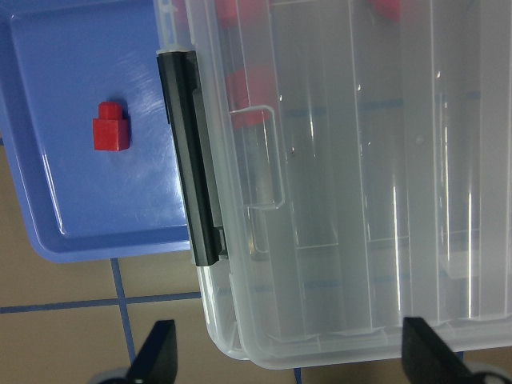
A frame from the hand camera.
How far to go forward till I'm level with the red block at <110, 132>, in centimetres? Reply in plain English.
The approach depth from the fingertips to the red block at <110, 132> is about 29.4 cm.
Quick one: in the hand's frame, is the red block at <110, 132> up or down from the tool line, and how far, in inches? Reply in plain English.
The TCP, moving up or down in the gripper frame to center on the red block at <110, 132>, needs to go 3.8 in up.
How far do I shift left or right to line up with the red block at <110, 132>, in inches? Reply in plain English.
I need to move sideways to line up with the red block at <110, 132>, and the move is 7.5 in to the left.
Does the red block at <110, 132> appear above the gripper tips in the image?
Yes.
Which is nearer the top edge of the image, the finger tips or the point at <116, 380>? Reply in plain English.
The finger tips are closer to the top edge than the point at <116, 380>.
